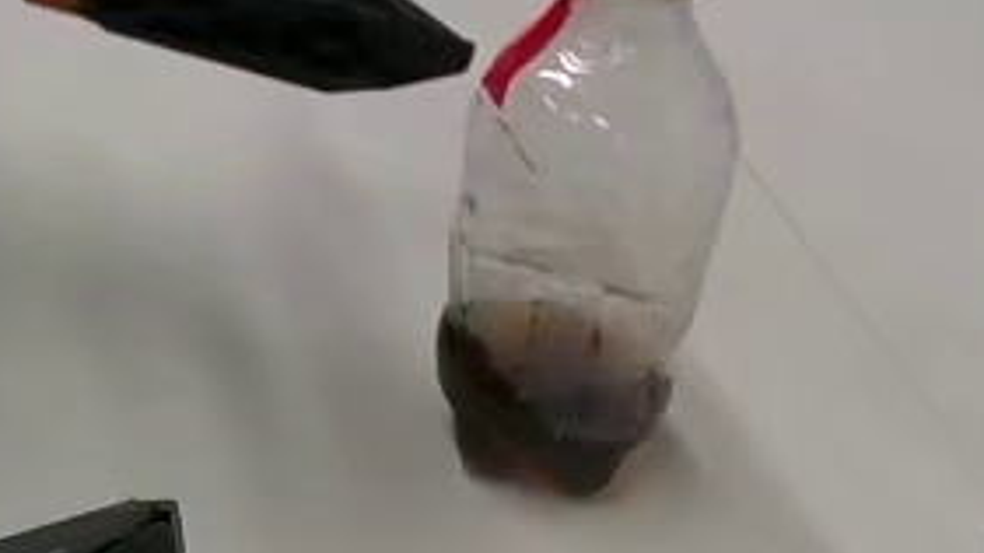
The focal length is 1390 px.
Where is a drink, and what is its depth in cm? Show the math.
Pixel: (551, 397)
Edge pixels: (440, 369), (654, 423)
Apparent span = √((654 − 440)² + (423 − 369)²) = 221 px
Actual span ≈ 5.7 cm
Depth = focal length × actual span ÷ apparent span = 1390 × 5.7 ÷ 221 = 35.9 cm
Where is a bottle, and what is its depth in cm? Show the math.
Pixel: (600, 148)
Edge pixels: (469, 146), (723, 210)
Apparent span = √((723 − 469)² + (210 − 146)²) = 262 px
Actual span ≈ 6.1 cm
Depth = focal length × actual span ÷ apparent span = 1390 × 6.1 ÷ 262 = 32.4 cm
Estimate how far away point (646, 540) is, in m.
0.35
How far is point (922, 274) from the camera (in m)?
0.46
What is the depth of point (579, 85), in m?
0.30
